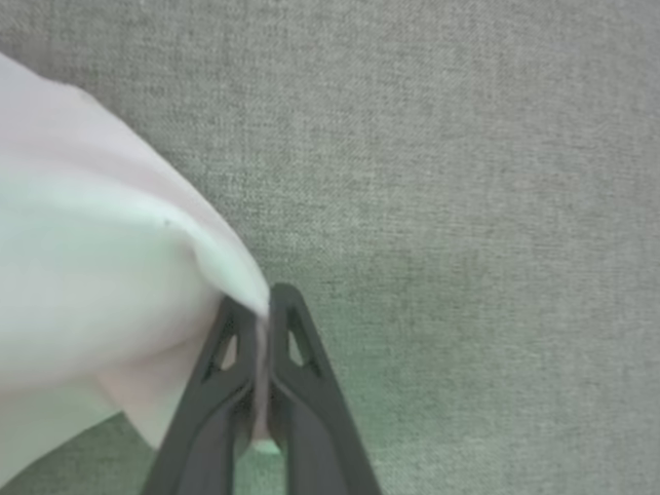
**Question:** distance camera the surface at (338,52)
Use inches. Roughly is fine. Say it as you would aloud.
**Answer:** five inches

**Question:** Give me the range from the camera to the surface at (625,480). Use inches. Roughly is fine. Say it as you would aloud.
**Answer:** seven inches

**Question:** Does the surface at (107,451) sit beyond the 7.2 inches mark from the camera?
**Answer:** no

